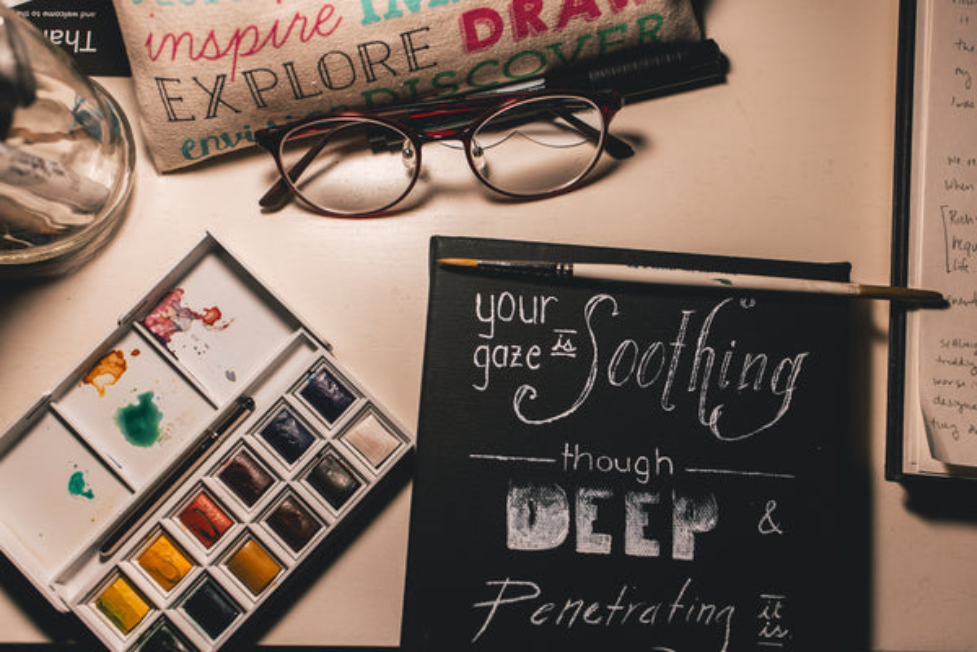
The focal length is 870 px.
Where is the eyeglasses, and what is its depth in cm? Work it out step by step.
Location: (482, 131)
Opposite edges: (277, 167), (622, 140)
Size in pixels = √((622 − 277)² + (167 − 140)²) = 346 px
Actual size ≈ 13.2 cm
Depth = focal length × actual size / size in pixels = 870 × 13.2 / 346 = 33.2 cm
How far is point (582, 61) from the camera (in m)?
0.327
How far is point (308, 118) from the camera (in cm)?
32.1
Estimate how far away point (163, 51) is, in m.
0.309
